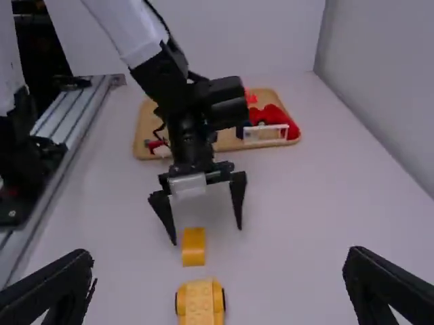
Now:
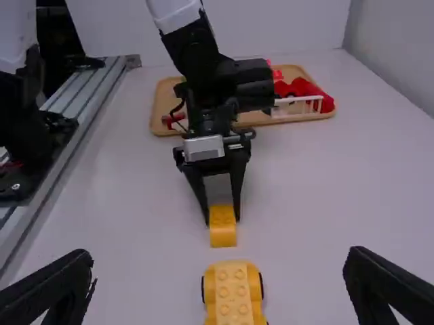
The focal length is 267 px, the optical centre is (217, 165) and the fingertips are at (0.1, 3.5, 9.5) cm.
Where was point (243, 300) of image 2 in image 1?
[208, 313]
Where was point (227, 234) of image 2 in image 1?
[197, 254]
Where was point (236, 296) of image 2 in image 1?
[202, 310]
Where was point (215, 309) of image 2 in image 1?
[185, 320]
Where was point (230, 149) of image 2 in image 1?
[209, 177]
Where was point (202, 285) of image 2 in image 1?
[175, 300]
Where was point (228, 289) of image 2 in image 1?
[196, 304]
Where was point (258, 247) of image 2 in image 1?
[223, 266]
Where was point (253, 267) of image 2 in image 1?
[218, 285]
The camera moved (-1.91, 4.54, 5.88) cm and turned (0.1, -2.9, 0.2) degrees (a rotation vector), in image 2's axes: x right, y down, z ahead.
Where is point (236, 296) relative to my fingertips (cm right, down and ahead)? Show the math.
Same point in image 1: (202, 310)
Lens distortion: small
Without the rotation = (202, 310) rotated by (-0.1, 2.9, -0.2) degrees = (216, 310)
Shift in x = 216 - 236 = -20 px
Pixels from centre = 216 - 217 = -1 px
Depth = (focal length * move right - pixels from centre * move ahead) / shift = (267 * (-1.91) - (-1) * 5.88) / (-20) = (-509.97 - (-5.88)) / (-20) = -504.09 / (-20) = 25.2 cm
Right of the camera = (x - centre x) * depth / focal length = (236 - 217) * 25.2 / 267 = 1.8 cm
Down from the camera = (y - centre y) * depth / focal length = (296 - 165) * 25.2 / 267 = 12.4 cm
From the fingertips = (right, down, depth) - fingertips = (1.8, 12.4, 25.2) - (0.1, 3.5, 9.5) = (1.7, 8.9, 15.7) cm
Between the fingers? no
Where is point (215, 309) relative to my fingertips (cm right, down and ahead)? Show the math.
Same point in image 1: (185, 320)
Lens distortion: small
Without the rotation = (185, 320) rotated by (-0.1, 2.9, -0.2) degrees = (199, 320)
Shift in x = 199 - 215 = -16 px
Pixels from centre = 199 - 217 = -18 px
Depth = (focal length * move right - pixels from centre * move ahead) / shift = (267 * (-1.91) - (-18) * 5.88) / (-16) = (-509.97 - (-105.84)) / (-16) = -404.13 / (-16) = 25.3 cm
Right of the camera = (x - centre x) * depth / focal length = (215 - 217) * 25.3 / 267 = -0.2 cm
Down from the camera = (y - centre y) * depth / focal length = (309 - 165) * 25.3 / 267 = 13.6 cm
From the fingertips = (right, down, depth) - fingertips = (-0.2, 13.6, 25.3) - (0.1, 3.5, 9.5) = (-0.3, 10.1, 15.8) cm
Between the fingers? no
